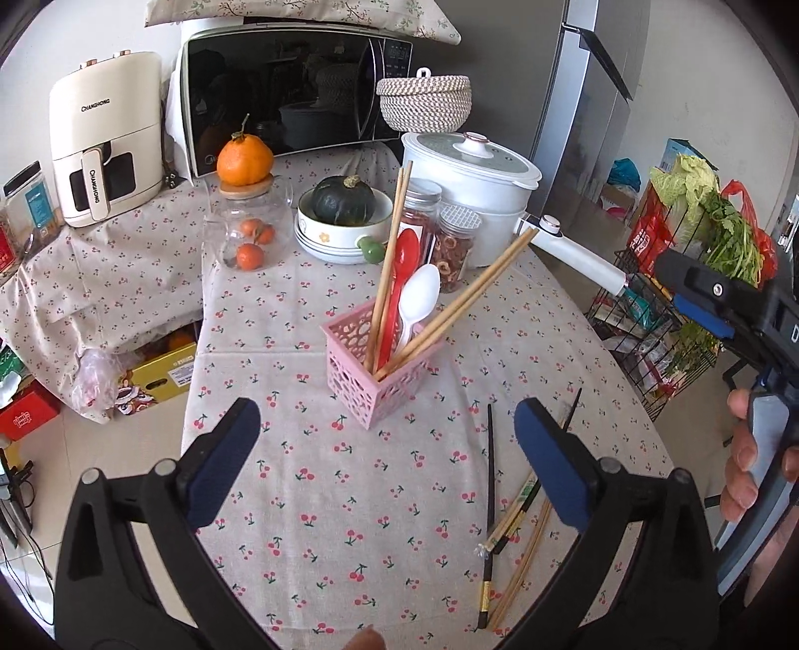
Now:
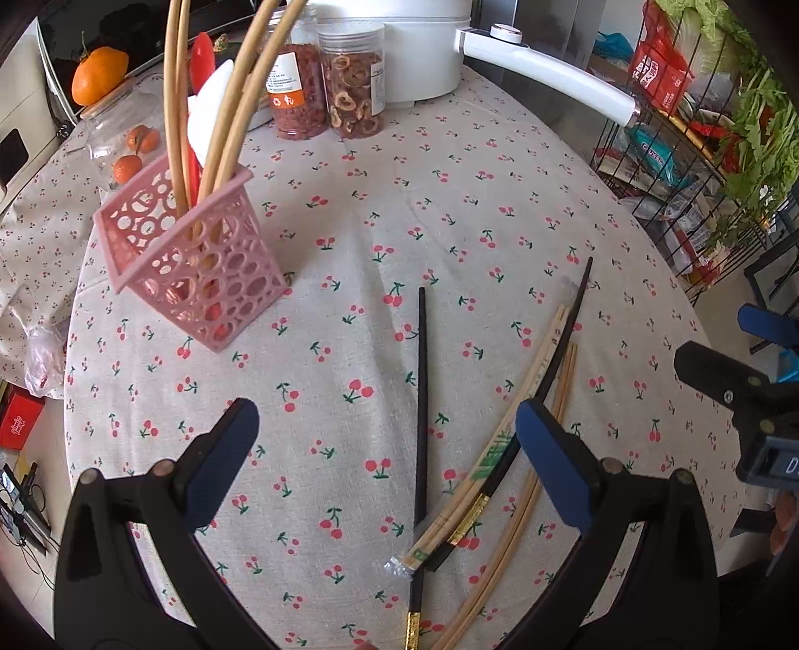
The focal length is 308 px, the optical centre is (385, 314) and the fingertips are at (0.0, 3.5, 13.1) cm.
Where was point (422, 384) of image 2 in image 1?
[490, 455]
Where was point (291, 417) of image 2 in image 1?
[420, 470]
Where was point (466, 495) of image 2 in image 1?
[514, 510]
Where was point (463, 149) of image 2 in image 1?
[509, 311]
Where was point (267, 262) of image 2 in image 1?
[417, 382]
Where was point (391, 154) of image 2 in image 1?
[467, 312]
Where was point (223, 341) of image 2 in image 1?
[375, 423]
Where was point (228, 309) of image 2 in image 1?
[388, 406]
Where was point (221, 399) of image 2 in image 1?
[372, 458]
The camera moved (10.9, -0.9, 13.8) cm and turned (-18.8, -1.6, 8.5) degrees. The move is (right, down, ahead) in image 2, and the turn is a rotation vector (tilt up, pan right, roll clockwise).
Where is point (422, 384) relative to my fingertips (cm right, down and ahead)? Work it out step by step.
Match in image 1: (490, 455)
Lens distortion: too large to triangulate
Depth ≈ 16.8 cm
Right of the camera = (x − centre x) × depth / focal length = (422 − 385) × 16.8 / 308 = 2.0 cm
Down from the camera = (y − centre y) × depth / focal length = (384 − 314) × 16.8 / 308 = 3.8 cm
From the fingertips = (right, down, depth) − fingertips = (2.0, 3.8, 16.8) − (0.0, 3.5, 13.1) = (2.0, 0.3, 3.7) cm
Between the fingers? no
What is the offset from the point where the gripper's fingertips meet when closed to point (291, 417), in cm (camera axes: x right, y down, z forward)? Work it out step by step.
Match in image 1: (420, 470)
Lens distortion: too large to triangulate
Depth ≈ 16.1 cm
Right of the camera ≈ -5.3 cm
Down from the camera ≈ 5.8 cm
From the fingertips = (right, down, depth) − fingertips = (-5.3, 5.8, 16.1) − (0.0, 3.5, 13.1) = (-5.3, 2.3, 3.0) cm
Between the fingers? no
